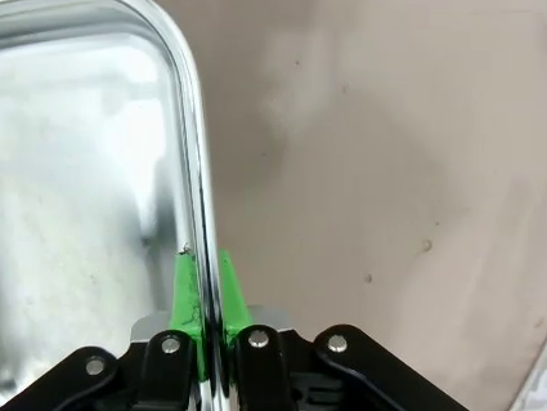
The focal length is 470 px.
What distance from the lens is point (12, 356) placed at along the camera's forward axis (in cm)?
17.4

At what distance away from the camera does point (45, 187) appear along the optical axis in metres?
0.155

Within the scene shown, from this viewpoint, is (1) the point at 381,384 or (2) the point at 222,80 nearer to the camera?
(1) the point at 381,384

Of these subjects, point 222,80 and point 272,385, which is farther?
point 222,80

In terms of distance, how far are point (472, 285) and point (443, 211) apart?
35mm

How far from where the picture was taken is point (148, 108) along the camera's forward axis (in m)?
0.152

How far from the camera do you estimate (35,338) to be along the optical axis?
173 mm

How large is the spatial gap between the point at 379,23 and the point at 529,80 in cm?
6.2

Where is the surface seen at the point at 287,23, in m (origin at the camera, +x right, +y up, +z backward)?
(0.005, 0.059, -0.145)

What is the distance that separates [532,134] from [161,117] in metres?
0.137

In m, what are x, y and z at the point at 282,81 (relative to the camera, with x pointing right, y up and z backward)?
(0.003, 0.041, -0.150)

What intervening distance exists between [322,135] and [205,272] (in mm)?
61

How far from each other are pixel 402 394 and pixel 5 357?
16.9 centimetres

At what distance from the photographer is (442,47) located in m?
0.148

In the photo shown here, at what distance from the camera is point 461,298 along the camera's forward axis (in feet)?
0.567

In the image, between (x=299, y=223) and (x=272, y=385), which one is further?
(x=299, y=223)

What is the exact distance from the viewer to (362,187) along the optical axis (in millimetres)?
160

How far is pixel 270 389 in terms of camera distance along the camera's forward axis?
0.294 ft

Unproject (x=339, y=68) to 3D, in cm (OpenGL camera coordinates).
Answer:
(2.2, 4.5, -15.0)

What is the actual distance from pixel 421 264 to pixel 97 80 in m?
0.134

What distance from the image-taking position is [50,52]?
14.2 centimetres
